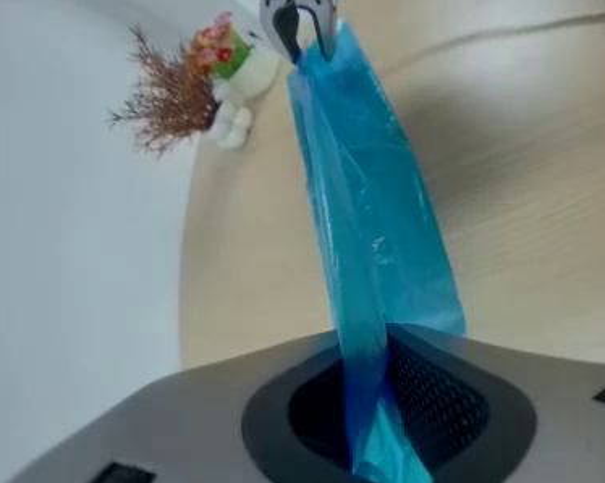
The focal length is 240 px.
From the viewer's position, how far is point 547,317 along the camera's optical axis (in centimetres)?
13.0

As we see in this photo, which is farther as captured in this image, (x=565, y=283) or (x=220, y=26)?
(x=220, y=26)

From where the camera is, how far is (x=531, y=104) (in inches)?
5.16

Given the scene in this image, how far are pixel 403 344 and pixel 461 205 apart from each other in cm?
16.2

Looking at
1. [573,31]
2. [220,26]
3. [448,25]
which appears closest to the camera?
[573,31]

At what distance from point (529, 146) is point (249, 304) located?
0.488 m

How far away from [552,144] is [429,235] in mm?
140

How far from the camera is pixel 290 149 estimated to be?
407mm

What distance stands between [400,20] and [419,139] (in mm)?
208

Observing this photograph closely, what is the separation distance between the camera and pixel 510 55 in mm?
138

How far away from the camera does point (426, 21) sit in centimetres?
21.0

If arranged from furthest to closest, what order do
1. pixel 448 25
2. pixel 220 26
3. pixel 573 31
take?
pixel 220 26 > pixel 448 25 > pixel 573 31

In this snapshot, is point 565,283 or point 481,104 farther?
point 481,104

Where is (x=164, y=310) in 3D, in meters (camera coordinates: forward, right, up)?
(0.644, -0.365, -0.185)

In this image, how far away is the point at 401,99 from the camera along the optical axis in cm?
23.9

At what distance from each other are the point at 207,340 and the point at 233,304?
0.212 m

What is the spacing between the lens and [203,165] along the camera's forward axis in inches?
30.40

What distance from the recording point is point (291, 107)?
1.256 ft

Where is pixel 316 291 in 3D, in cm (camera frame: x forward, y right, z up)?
(33.8, 1.7, -6.8)

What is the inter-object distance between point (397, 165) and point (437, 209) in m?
0.061

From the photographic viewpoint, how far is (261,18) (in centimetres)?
27.0

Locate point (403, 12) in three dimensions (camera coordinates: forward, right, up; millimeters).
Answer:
(236, 122, 331)

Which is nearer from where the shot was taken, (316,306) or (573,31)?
(573,31)
